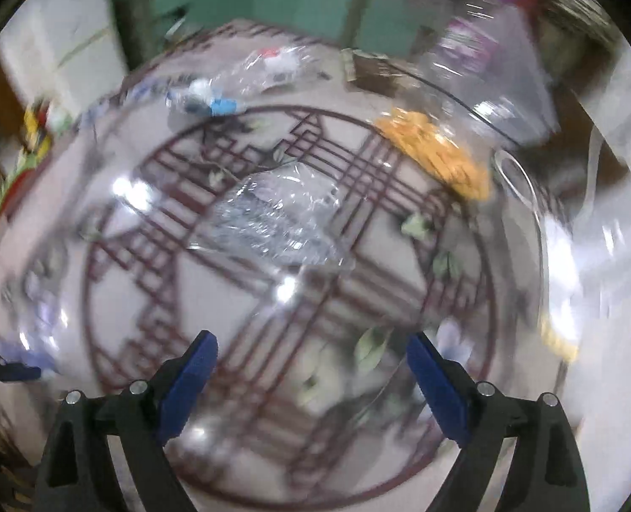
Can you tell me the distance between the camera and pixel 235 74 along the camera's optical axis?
0.241m

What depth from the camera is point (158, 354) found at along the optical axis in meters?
0.166

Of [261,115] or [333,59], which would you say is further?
[333,59]

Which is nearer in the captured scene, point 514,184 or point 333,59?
point 514,184

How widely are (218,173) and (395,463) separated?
315mm

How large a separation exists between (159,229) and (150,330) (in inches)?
3.53

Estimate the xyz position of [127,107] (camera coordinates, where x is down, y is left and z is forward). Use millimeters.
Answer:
(-216, 266, 252)

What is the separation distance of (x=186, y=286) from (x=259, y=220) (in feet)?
0.272

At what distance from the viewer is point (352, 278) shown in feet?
0.708

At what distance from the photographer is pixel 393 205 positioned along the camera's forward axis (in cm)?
25.2

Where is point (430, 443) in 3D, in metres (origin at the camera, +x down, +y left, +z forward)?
(0.169, -0.105, 0.172)

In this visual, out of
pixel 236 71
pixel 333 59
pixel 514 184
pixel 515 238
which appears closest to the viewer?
pixel 236 71

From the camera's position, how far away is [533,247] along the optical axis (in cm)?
28.1

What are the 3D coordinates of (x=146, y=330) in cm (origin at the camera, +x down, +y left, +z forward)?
(5.9, 13.5, 17.0)

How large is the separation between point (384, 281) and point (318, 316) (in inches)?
2.58

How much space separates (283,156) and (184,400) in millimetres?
235

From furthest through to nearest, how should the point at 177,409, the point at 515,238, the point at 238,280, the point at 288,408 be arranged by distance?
the point at 515,238 → the point at 238,280 → the point at 288,408 → the point at 177,409

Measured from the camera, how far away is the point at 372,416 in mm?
177

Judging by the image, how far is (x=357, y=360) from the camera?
0.192 m

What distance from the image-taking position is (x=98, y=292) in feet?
0.559

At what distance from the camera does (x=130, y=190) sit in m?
0.210

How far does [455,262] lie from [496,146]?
0.480ft
